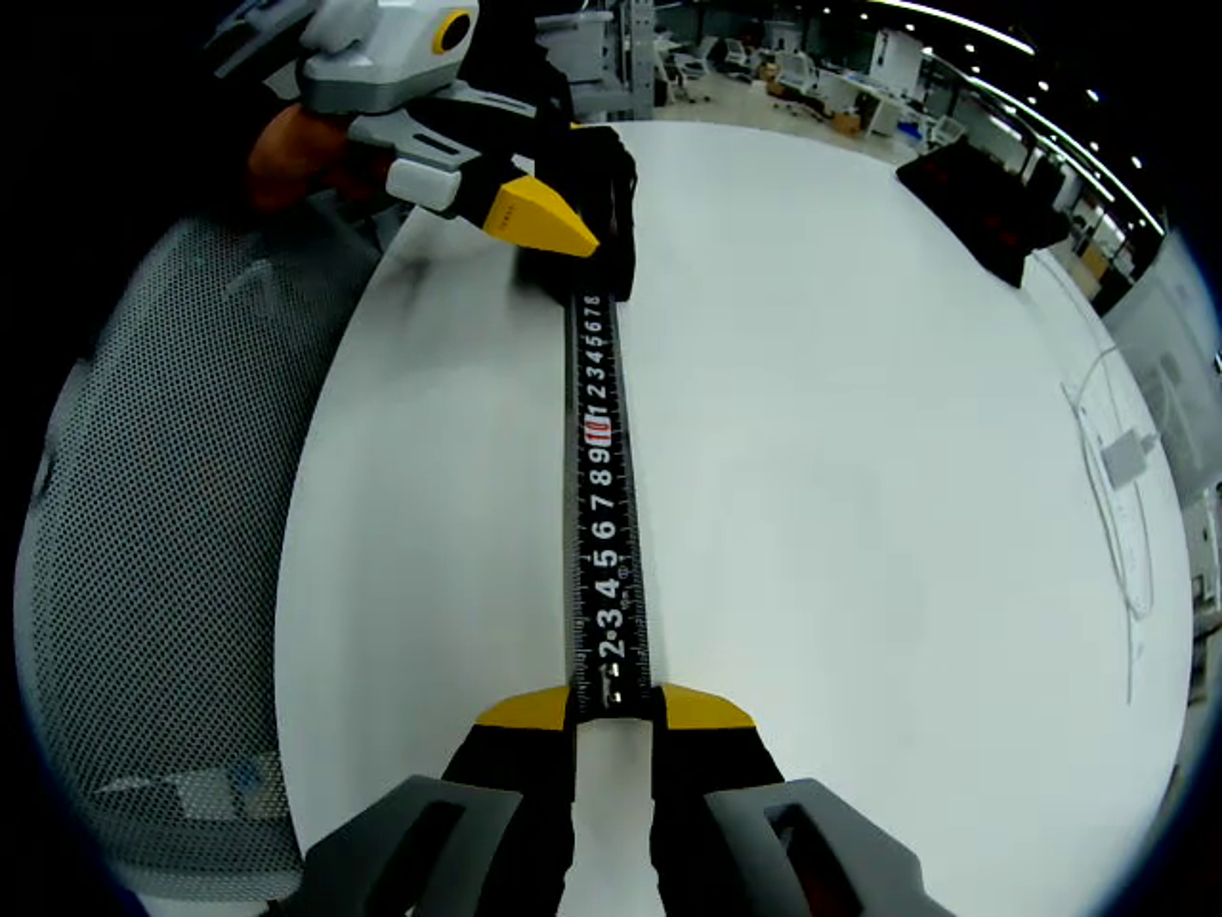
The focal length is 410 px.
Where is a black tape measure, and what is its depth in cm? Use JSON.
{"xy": [613, 682], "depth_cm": 10.7}
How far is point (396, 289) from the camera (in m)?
0.209
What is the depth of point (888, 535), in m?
0.139
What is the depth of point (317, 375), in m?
0.199
